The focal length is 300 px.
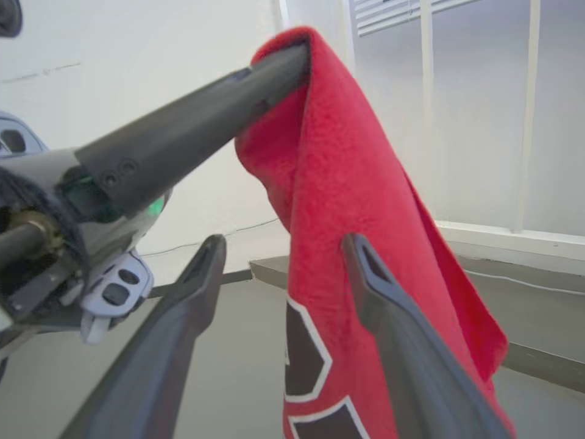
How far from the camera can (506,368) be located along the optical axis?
65.0cm

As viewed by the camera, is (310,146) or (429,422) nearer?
(429,422)

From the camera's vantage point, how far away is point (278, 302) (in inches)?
39.50

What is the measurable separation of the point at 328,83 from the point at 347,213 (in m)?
0.051

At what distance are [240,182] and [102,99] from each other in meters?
0.490

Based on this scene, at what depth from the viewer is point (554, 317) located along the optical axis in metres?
0.668

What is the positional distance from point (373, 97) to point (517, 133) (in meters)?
0.411

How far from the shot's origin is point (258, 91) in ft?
0.350

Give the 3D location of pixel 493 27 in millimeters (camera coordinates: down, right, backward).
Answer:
(-478, 500, -746)

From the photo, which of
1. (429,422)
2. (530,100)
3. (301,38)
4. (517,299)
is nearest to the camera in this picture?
(429,422)

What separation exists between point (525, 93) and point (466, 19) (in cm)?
33.2

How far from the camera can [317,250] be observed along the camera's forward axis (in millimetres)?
119

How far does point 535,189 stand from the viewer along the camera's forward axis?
0.820m

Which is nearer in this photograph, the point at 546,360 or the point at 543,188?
the point at 546,360

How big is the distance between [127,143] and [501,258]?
42.02 inches

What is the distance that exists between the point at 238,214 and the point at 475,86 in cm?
80.0

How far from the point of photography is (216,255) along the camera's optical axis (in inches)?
3.72

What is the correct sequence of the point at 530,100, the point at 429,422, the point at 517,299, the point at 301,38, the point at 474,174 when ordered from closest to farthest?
1. the point at 429,422
2. the point at 301,38
3. the point at 530,100
4. the point at 517,299
5. the point at 474,174

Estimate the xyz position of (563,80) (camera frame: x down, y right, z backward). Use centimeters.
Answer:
(-32.6, 63.6, -70.6)

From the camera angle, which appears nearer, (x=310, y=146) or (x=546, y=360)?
(x=310, y=146)

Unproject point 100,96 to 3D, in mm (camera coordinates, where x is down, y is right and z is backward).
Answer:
(-372, -581, -859)

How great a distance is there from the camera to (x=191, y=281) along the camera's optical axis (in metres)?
0.084

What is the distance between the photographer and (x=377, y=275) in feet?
0.306
